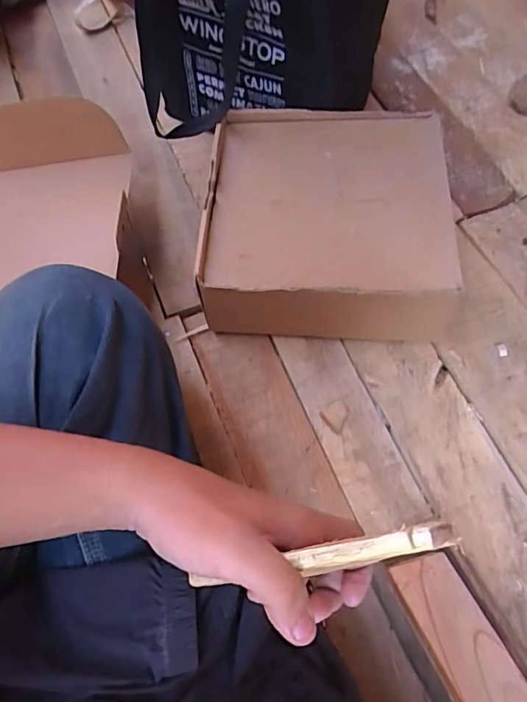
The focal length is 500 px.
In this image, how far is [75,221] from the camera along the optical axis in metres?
0.559

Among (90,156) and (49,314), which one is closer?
(49,314)

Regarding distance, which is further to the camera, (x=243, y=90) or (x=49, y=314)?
(x=243, y=90)

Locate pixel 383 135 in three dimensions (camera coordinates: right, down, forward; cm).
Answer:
(13.7, -24.7, 57.1)

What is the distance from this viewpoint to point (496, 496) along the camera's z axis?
1.607 ft

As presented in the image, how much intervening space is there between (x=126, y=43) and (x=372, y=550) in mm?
931

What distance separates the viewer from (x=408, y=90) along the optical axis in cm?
74.8

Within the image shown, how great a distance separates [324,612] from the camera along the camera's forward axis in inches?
10.93

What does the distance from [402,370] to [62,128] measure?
472 mm

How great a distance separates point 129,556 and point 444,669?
25.4 centimetres

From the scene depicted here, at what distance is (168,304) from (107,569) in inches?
14.28

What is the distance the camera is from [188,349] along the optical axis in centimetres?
57.0

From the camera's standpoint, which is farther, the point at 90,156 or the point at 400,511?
the point at 90,156

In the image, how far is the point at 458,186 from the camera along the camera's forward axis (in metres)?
0.651

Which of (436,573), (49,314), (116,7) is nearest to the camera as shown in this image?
(49,314)

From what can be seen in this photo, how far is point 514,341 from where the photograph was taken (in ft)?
1.849

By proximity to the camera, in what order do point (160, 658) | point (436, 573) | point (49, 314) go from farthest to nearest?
point (436, 573)
point (49, 314)
point (160, 658)

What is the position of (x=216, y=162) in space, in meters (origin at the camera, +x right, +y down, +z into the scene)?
(-0.053, -0.213, 0.563)

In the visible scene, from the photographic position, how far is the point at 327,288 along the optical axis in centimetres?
48.0

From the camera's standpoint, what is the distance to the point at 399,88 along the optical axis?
74.2cm

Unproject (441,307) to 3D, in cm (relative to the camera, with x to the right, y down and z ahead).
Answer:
(17.5, -4.2, 49.2)

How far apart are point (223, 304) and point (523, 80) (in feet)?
1.973

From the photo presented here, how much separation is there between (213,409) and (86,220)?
0.250 meters
